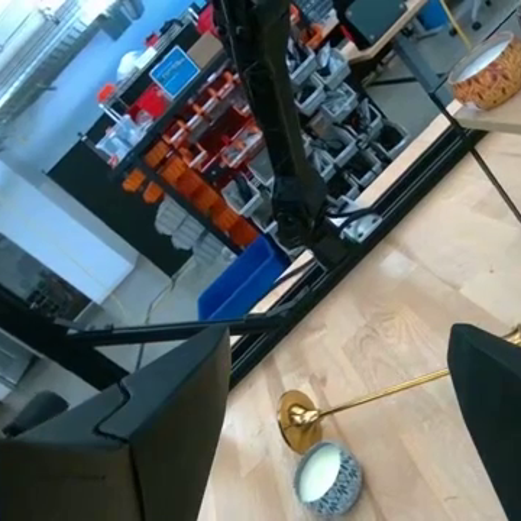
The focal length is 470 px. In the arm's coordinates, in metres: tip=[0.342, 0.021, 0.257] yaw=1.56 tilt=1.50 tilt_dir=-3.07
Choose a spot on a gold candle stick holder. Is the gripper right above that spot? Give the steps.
Gold candle stick holder: pixel (301, 417)
Spot straight below the gripper: right of the picture
Offset right in the picture ≈ -0.211 m
Offset up in the picture ≈ 0.268 m
Picture right, in the arm's axes = (cos(yaw), sin(yaw)) = (cos(1.56), sin(1.56)) = (0.011, 1.000)
Picture up, in the arm's axes = (-sin(yaw), cos(yaw)) = (-1.000, 0.011)
Move = offset right * picture right + offset up * picture up = -0.211 * (0.011, 1.000) + 0.268 * (-1.000, 0.011) = (-0.270, -0.208) m
Goal = tip + move = (0.342, 0.021) + (-0.270, -0.208) = (0.072, -0.187) m
Distance to move = sqrt((-0.270)^2 + (-0.208)^2) = 0.341 m
Lined up (within 0.02 m)? 0.341 >= 0.02, so no
